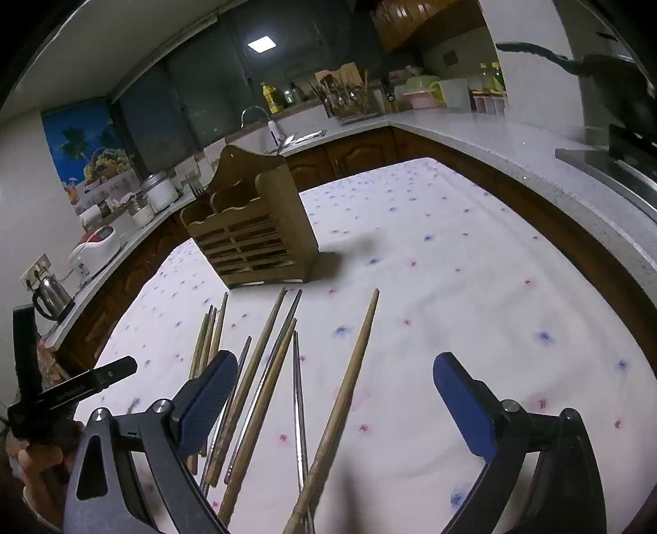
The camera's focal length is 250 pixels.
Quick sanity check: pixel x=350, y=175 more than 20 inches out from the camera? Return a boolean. true
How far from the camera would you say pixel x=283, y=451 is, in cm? 15.2 centimeters
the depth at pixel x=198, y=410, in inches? 2.8 inches
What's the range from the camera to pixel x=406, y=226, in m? 0.322 meters
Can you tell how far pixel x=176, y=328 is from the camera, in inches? 12.8 inches
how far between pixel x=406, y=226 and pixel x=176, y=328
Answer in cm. 36.3 centimeters
